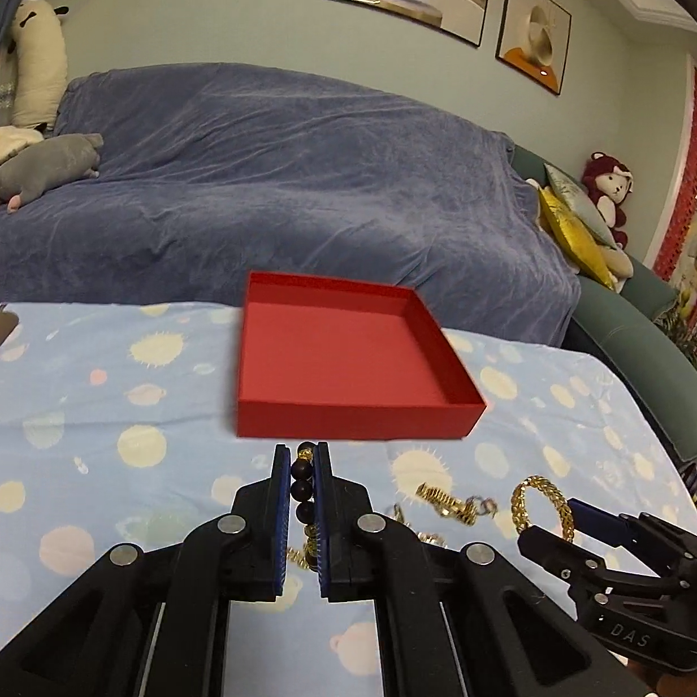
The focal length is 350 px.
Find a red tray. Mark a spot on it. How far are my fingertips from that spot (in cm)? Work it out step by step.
Where the fingertips would meet: pixel (304, 461), depth ≈ 13.1 cm
Red tray: pixel (338, 358), depth ≈ 41.7 cm
Ahead = object depth - fingertip depth = 41.7 - 13.1 = 28.6 cm
Right of the fingertips ≈ 4.1 cm
Down from the fingertips ≈ -4.8 cm
Straight-line distance = sqrt(ahead^2 + right^2 + down^2) = sqrt(28.6^2 + 4.1^2 + (-4.8)^2) = 29.3 cm
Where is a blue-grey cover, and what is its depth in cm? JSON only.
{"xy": [232, 169], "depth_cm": 100.3}
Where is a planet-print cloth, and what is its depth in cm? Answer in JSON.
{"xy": [91, 437], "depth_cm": 26.7}
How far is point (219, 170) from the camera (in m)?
0.996
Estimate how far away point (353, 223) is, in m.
0.864
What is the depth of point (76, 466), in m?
0.243
